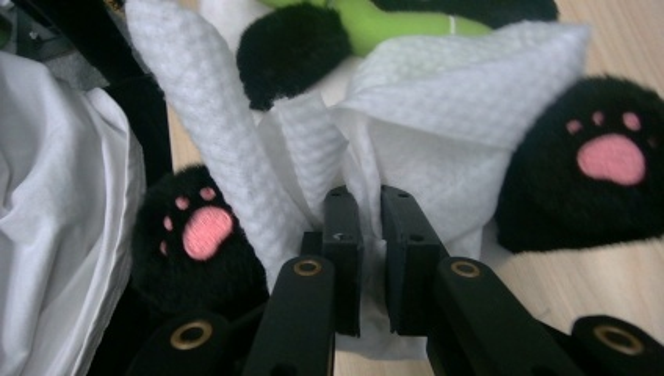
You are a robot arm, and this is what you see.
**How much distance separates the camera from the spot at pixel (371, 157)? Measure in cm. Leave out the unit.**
10.4

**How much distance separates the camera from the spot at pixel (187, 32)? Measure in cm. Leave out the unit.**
7.4

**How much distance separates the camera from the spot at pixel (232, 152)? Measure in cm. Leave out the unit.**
8.4

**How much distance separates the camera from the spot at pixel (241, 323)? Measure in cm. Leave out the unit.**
6.1

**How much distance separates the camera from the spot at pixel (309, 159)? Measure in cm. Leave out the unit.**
9.6

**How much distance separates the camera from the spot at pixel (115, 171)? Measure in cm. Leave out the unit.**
29.9

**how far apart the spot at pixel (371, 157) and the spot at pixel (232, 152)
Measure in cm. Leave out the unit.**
4.2

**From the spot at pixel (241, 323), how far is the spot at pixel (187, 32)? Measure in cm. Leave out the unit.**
6.2

